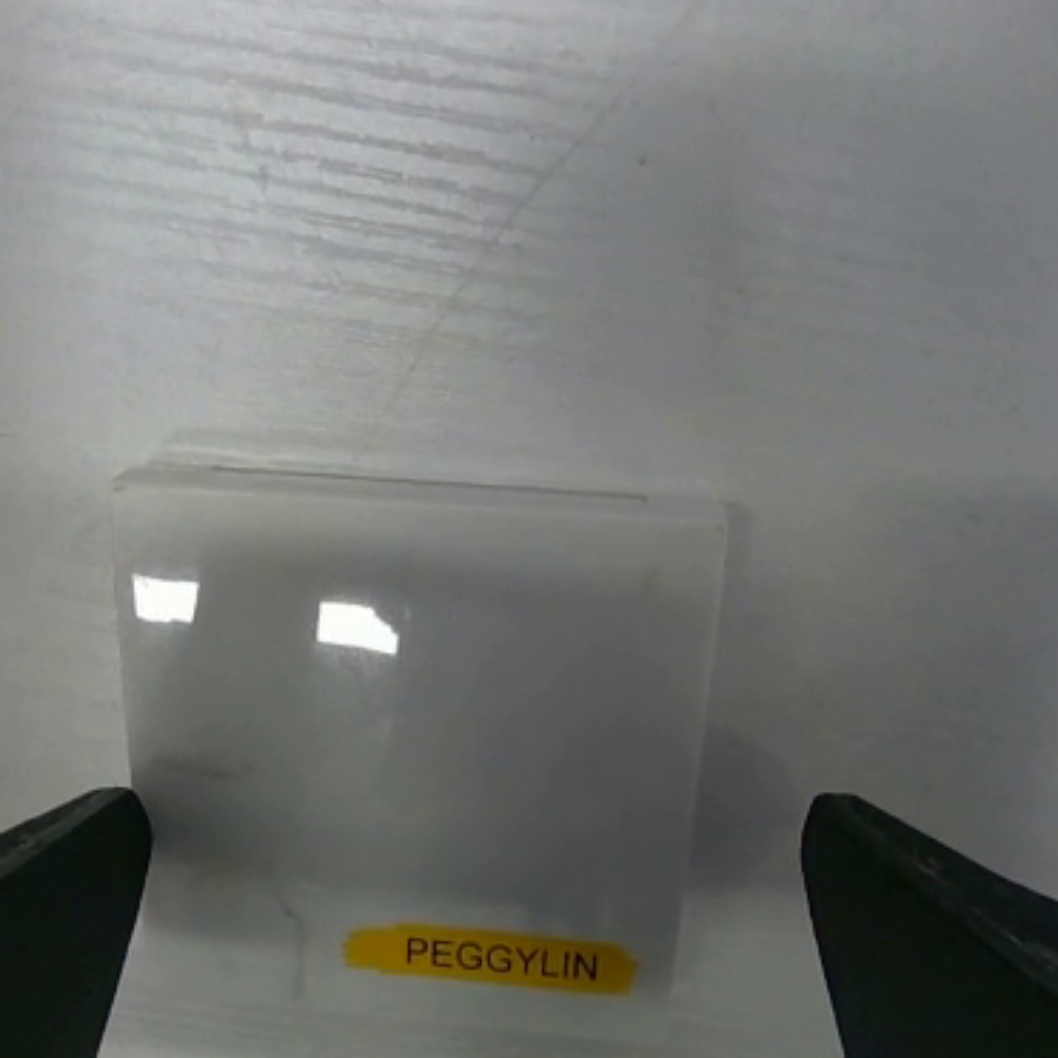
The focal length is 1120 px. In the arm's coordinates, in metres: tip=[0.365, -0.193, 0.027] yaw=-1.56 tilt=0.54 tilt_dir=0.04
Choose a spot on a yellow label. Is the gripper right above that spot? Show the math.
Yellow label: at (483, 959)
Going straight down, the gripper lands at: (476, 797)
Error right in the picture ≈ 0.001 m
Error up in the picture ≈ -0.023 m
Picture right, in the arm's axes = (cos(yaw), sin(yaw)) = (cos(-1.56), sin(-1.56)) = (0.011, -1.000)
Picture up, in the arm's axes = (-sin(yaw), cos(yaw)) = (1.000, 0.011)
Move = error right × picture right + error up × picture up = 0.001 × (0.011, -1.000) + (-0.023) × (1.000, 0.011) = (-0.023, -0.001) m
New position = tip + move = (0.365, -0.193) + (-0.023, -0.001) = (0.342, -0.194) m
Length of the move = √((-0.023)² + (-0.001)²) = 0.023 m
Lined up (within 0.02 m)? 0.023 ≥ 0.02, so no
